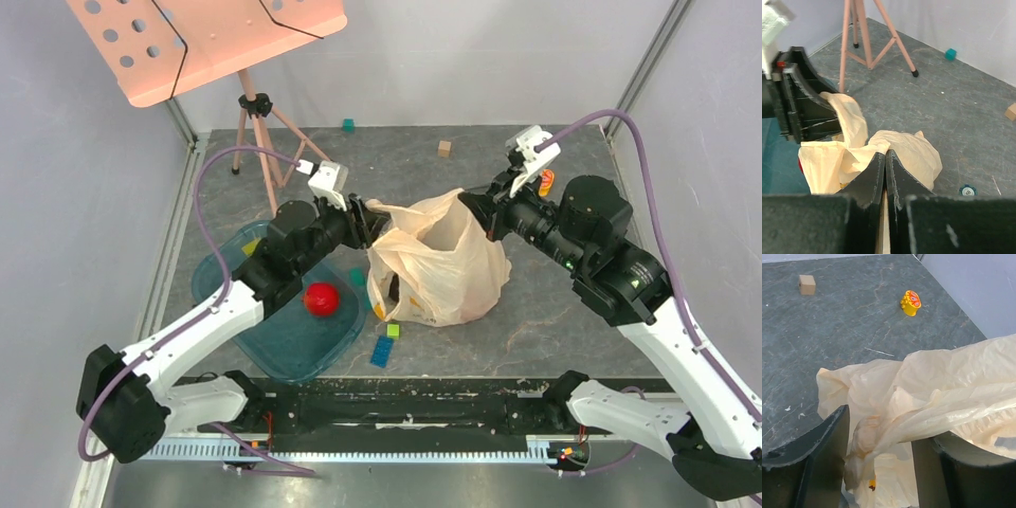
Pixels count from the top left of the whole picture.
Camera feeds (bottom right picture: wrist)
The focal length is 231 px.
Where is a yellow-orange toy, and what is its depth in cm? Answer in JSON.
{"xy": [911, 302], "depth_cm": 59.6}
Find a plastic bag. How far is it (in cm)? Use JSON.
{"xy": [950, 381], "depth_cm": 17.1}
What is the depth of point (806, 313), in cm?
49.3
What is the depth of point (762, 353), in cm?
41.4
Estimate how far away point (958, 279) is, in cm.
74.5
